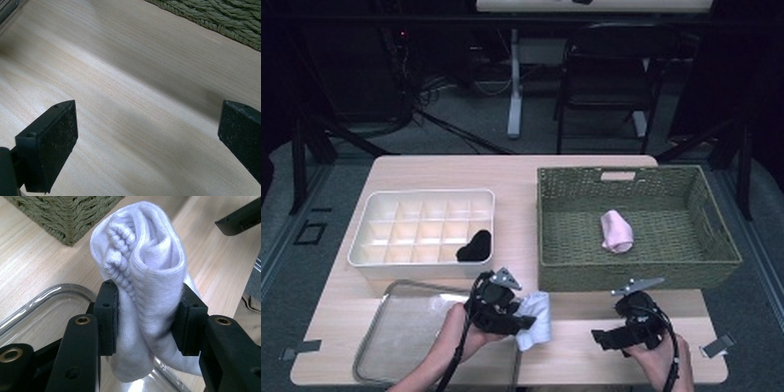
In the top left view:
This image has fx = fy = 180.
estimated depth of the spot at pixel (10, 119) (mm): 145
estimated depth of the spot at pixel (129, 20) (mm): 146
estimated depth of the pale wood-grain tabletop @ (131, 94) (mm): 135
